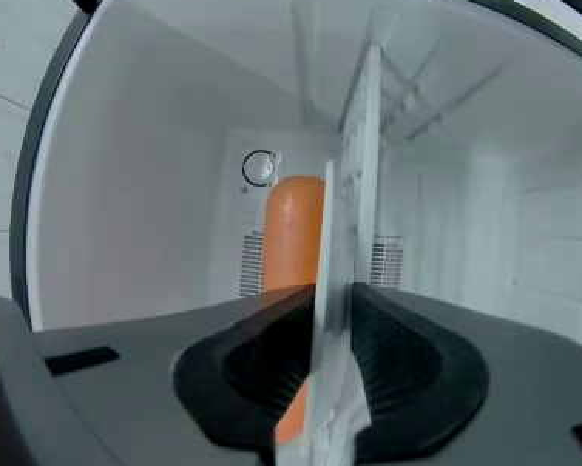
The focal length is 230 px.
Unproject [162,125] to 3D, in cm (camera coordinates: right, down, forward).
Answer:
(-10.0, -7.5, 15.6)

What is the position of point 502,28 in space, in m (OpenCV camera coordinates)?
(0.102, -0.095, 0.055)

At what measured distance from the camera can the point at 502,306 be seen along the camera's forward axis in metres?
0.241

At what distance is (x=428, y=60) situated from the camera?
97mm

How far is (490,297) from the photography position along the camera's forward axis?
0.261 meters

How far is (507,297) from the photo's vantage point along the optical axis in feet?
0.767

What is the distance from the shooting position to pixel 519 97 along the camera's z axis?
10.1cm

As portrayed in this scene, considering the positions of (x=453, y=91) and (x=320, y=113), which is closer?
(x=453, y=91)

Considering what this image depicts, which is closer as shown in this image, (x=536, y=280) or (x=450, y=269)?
(x=536, y=280)

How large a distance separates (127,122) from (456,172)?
350 mm

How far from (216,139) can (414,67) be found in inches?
8.33

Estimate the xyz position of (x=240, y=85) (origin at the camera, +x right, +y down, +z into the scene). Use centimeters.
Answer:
(-4.6, -11.7, 16.6)

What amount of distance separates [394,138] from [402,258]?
0.492ft

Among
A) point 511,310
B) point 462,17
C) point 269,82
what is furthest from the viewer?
point 511,310

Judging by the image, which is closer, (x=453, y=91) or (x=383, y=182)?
(x=453, y=91)

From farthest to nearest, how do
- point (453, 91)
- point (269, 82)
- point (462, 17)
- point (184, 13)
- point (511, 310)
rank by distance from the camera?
point (511, 310)
point (269, 82)
point (453, 91)
point (184, 13)
point (462, 17)

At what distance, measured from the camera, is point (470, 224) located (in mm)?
260

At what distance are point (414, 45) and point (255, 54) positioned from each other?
0.101m

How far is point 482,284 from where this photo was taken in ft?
0.870

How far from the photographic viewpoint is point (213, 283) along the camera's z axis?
11.37 inches

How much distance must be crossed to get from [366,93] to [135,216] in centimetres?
17.1

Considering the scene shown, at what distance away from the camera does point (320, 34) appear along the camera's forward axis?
9.7 centimetres

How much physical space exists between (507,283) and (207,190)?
0.389 metres
